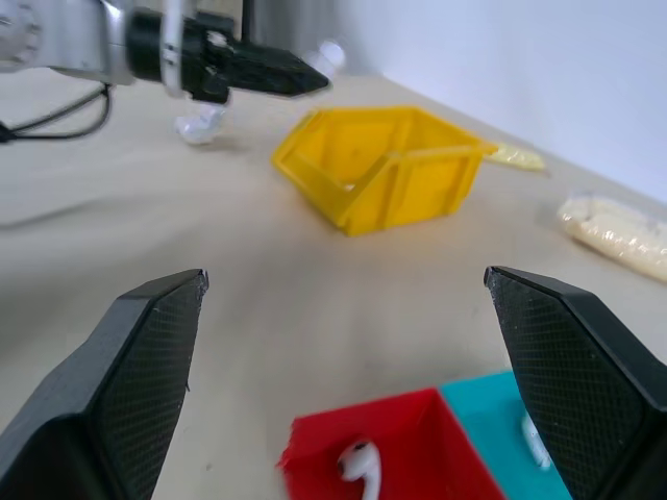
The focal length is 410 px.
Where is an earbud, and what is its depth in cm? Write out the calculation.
Pixel: (359, 465)
Edge pixels: (341, 470), (380, 470)
Size in pixels = 380 − 341 = 39 px
Physical size ≈ 1.8 cm
Distance = focal length × physical size / size in pixels = 410 × 1.8 / 39 = 18.9 cm
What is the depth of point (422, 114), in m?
0.467
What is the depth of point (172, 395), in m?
0.077
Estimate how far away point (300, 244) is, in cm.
36.7
